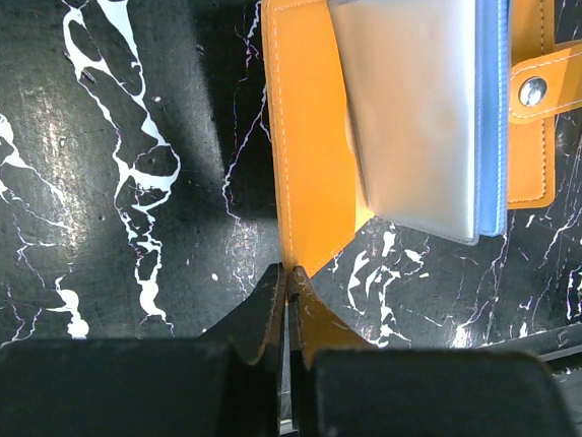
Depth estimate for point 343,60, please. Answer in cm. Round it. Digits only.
15

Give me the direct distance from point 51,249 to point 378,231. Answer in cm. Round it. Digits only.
15

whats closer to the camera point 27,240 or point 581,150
point 27,240

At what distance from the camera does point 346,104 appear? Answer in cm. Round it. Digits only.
16

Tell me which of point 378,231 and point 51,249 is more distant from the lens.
point 378,231

